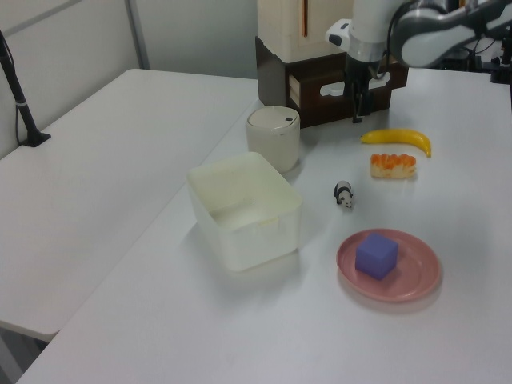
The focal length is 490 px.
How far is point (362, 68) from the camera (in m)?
1.03
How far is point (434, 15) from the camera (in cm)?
85.8
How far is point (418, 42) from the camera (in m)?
0.86
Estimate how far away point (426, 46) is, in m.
0.86
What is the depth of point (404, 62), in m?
0.90
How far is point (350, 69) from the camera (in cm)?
105.0
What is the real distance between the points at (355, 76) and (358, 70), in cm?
1.9
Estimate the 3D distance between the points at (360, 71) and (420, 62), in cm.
17.8
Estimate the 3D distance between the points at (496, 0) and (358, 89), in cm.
34.1
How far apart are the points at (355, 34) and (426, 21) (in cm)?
16.1
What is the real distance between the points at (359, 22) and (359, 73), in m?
0.12
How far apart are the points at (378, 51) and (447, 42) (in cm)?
16.6
